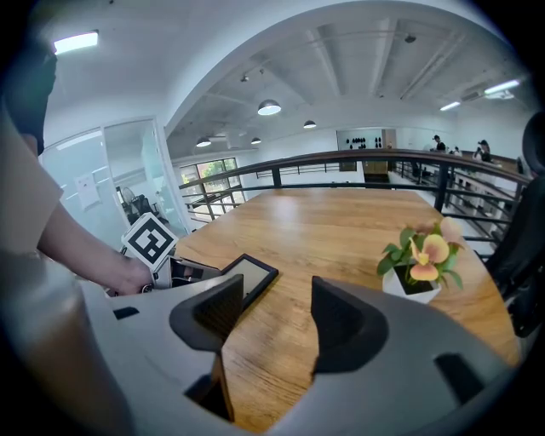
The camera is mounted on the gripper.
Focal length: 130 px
Query: Estimate the distance that separates pixel x=307, y=131 and pixel x=209, y=101. Use m. Digits only.
Result: 4.17
Query: Estimate the distance that separates pixel x=354, y=139 and pixel x=361, y=120. Use m. Digits only.
Result: 1.04
Query: Estimate the distance that separates pixel x=282, y=294 and pixel x=221, y=329. Use m. Digits only.
Result: 0.18
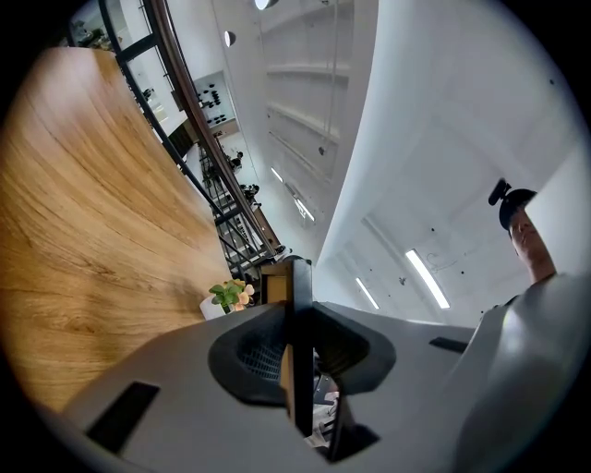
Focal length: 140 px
Query: Estimate the distance that separates pixel x=167, y=237 and pixel x=365, y=251. Use m. Digits only.
Result: 4.64
Query: Estimate the distance that separates pixel x=334, y=267 and pixel x=403, y=187. Use m. Digits only.
Result: 4.15
Query: Estimate the distance that separates pixel x=354, y=202 and pixel x=351, y=198. Use m. Digits only.
Result: 0.31
